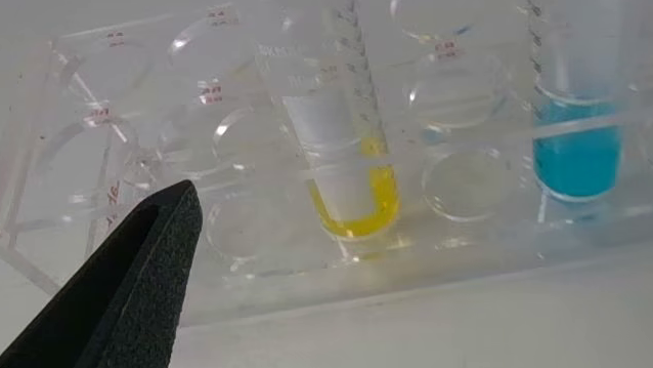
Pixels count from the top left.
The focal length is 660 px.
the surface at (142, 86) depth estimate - 33.8 centimetres.
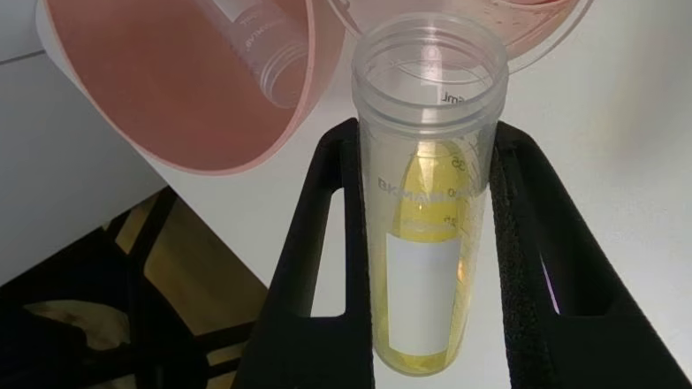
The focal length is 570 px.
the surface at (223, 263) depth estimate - 174.1 centimetres.
